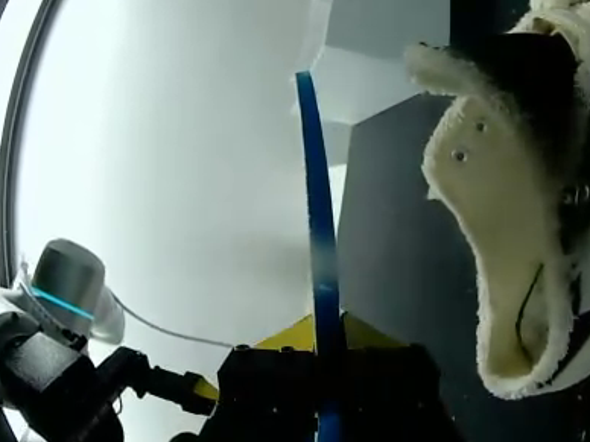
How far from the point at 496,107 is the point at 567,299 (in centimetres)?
7.3

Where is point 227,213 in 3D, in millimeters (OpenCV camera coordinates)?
(-325, -34, 1519)

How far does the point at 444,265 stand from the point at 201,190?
1.356 meters

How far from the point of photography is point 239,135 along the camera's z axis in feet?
4.733

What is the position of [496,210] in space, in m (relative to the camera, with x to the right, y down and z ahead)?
(0.099, -0.004, 0.137)

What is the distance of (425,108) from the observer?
1.130 feet

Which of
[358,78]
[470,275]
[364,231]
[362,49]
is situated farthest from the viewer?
[364,231]

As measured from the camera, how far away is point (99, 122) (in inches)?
53.84

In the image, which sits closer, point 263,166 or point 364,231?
point 364,231

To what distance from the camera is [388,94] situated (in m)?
0.400

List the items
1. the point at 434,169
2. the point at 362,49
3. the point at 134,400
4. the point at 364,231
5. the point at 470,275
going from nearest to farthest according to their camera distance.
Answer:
1. the point at 434,169
2. the point at 470,275
3. the point at 362,49
4. the point at 364,231
5. the point at 134,400

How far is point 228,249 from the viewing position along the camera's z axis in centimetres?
155.7

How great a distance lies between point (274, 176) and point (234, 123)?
313 mm

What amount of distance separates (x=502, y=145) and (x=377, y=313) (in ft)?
1.132

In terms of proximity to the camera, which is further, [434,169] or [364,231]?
[364,231]

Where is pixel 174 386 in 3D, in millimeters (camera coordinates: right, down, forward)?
(-90, 119, 198)

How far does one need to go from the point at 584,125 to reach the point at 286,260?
5.097ft

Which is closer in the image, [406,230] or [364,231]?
[406,230]

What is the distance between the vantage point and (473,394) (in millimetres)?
202

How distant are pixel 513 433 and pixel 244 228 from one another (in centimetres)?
145.1

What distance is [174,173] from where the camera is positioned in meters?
1.459

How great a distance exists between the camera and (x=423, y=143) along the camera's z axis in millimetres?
346

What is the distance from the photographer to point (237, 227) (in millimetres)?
1536
